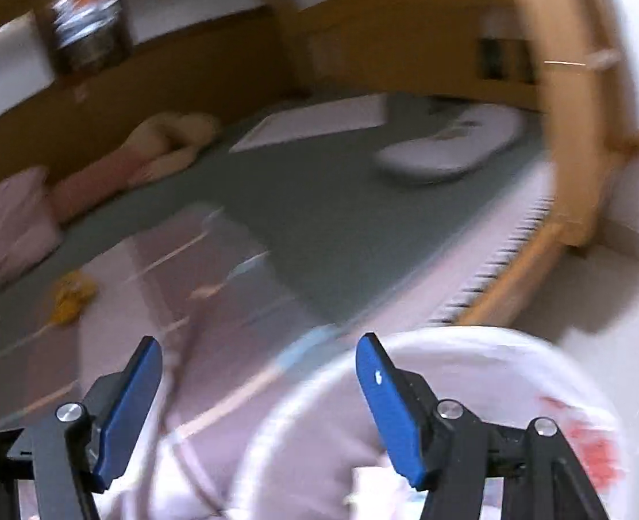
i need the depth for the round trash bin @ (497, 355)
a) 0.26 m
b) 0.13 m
a) 0.26 m
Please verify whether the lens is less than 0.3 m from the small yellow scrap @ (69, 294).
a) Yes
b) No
b) No
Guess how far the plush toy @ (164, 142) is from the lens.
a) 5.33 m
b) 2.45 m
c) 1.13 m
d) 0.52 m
c) 1.13 m
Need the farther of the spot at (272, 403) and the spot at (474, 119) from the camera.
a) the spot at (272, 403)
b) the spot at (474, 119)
b) the spot at (474, 119)
